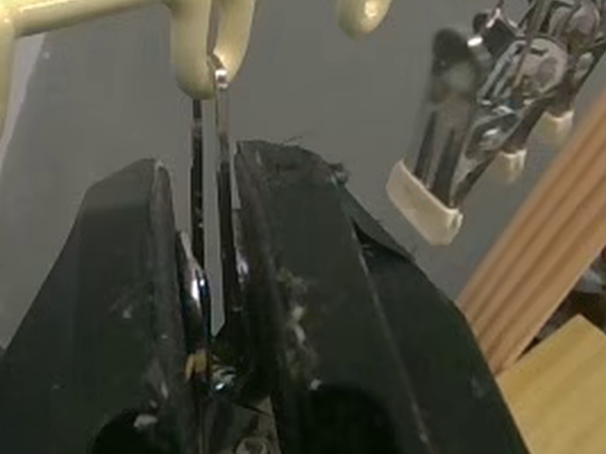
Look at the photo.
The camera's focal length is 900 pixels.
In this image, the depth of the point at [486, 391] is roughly 2.8 in.
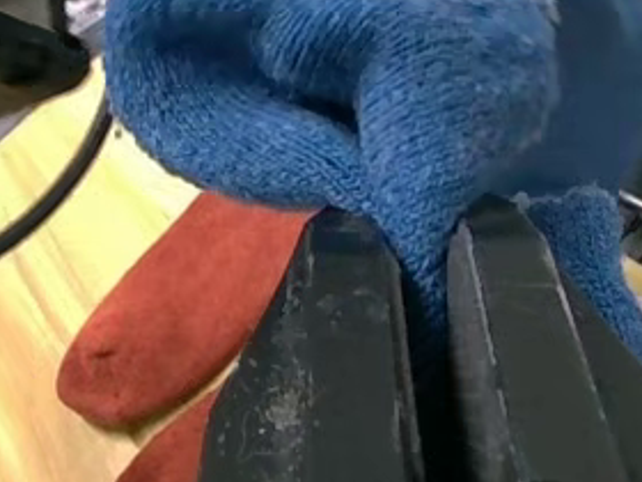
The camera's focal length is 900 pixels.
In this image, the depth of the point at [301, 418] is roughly 2.6 in.
